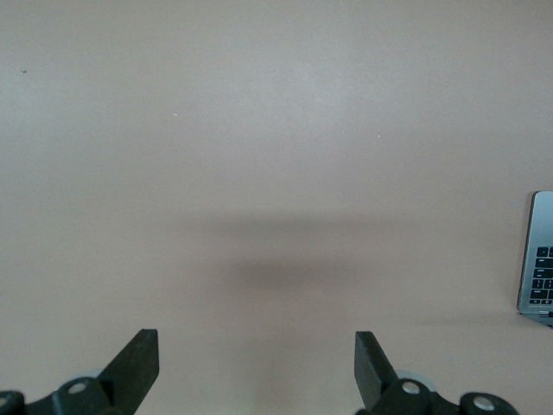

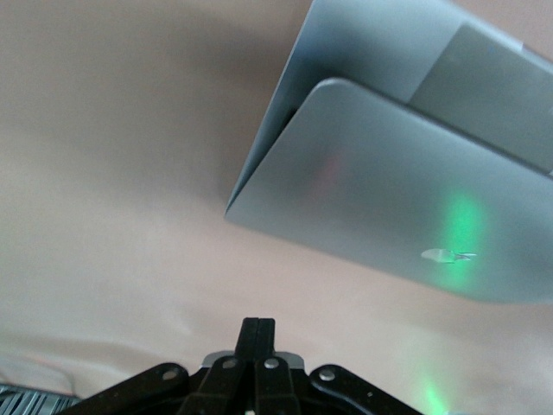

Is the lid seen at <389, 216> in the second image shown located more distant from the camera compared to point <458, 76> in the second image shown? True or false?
True

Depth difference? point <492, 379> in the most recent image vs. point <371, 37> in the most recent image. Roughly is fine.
Close to 30 centimeters.

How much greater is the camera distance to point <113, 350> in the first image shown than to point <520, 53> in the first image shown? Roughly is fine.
Depth difference is 14 centimeters.

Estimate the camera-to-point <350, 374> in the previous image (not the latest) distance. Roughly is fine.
61 centimeters or so.

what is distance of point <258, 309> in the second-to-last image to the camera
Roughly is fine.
Close to 60 centimeters.

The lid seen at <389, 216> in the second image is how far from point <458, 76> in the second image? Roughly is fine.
Around 12 centimeters.

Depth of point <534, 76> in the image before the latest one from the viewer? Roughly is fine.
The camera is 50 centimeters from point <534, 76> in the image before the latest one.

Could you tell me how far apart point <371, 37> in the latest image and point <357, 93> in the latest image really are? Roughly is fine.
Looks like 4 centimeters.

